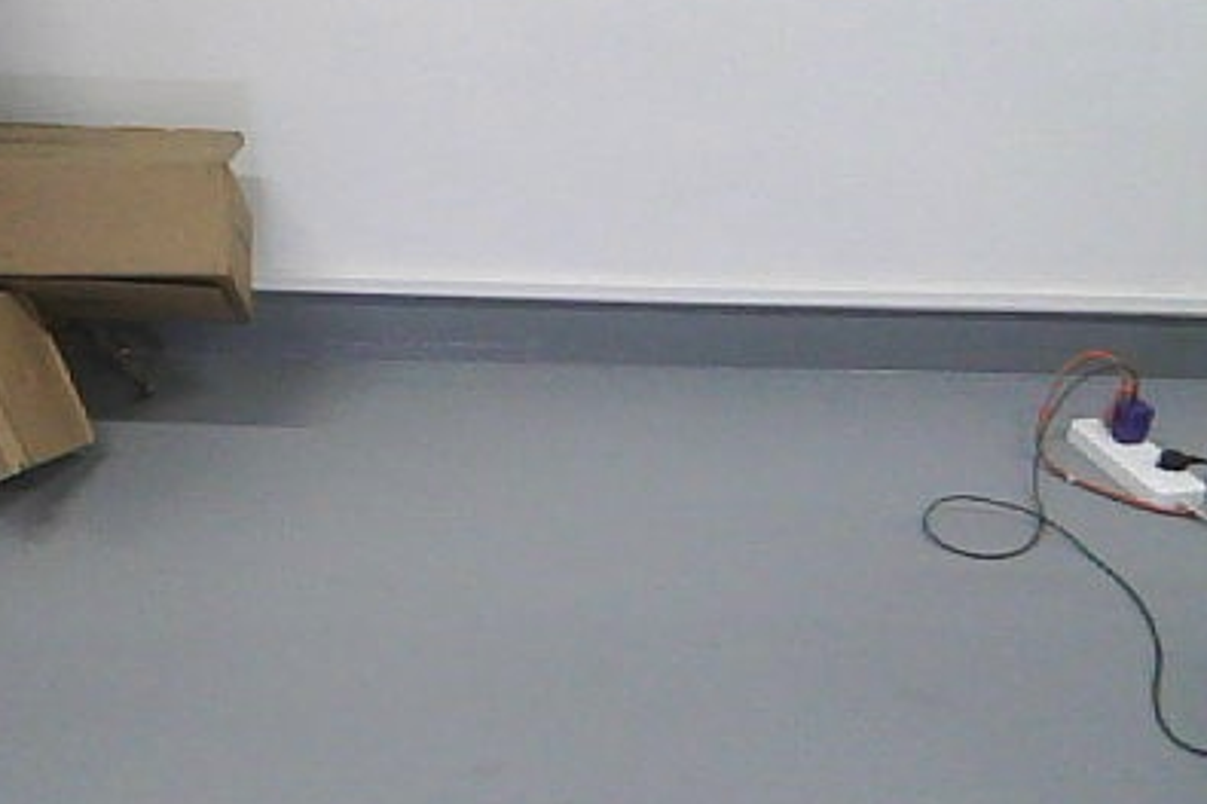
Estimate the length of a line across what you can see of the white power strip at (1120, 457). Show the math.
Physical size ≈ 20.7 cm
Edge pixels: (1067, 431), (1203, 499)
Apparent size = √((1203 − 1067)² + (499 − 431)²) = 152 px
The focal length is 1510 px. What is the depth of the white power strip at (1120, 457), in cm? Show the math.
Depth = focal length × physical size / apparent size = 1510 × 20.7 / 152 = 205.6 cm
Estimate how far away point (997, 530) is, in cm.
196.3
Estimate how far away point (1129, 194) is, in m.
2.20
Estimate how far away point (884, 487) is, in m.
2.06
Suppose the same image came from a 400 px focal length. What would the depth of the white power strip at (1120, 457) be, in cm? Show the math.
Depth = focal length × physical size / apparent size = 400 × 20.7 / 152 = 54.5 cm
